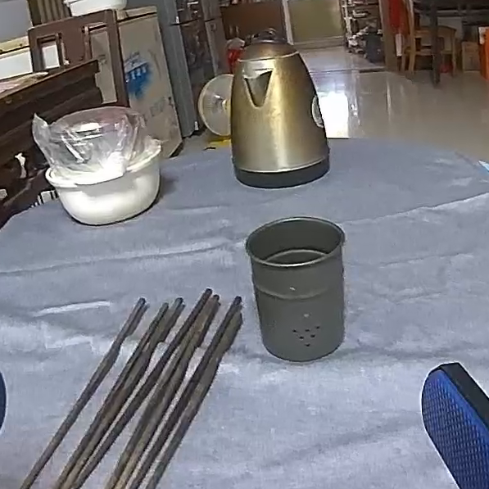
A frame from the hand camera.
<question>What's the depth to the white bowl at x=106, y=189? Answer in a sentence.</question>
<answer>The camera is separated from the white bowl at x=106, y=189 by 71.3 cm.</answer>
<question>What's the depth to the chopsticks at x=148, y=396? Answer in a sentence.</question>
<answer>The camera is separated from the chopsticks at x=148, y=396 by 40.7 cm.</answer>
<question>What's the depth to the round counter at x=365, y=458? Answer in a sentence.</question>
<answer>The camera is separated from the round counter at x=365, y=458 by 31.1 cm.</answer>
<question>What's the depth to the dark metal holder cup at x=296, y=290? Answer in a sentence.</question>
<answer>The camera is separated from the dark metal holder cup at x=296, y=290 by 38.5 cm.</answer>
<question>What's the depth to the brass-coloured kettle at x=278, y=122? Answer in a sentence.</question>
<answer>The camera is separated from the brass-coloured kettle at x=278, y=122 by 73.5 cm.</answer>
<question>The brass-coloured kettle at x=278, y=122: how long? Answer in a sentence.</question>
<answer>Tip to tip, the brass-coloured kettle at x=278, y=122 measures about 24.2 cm.</answer>
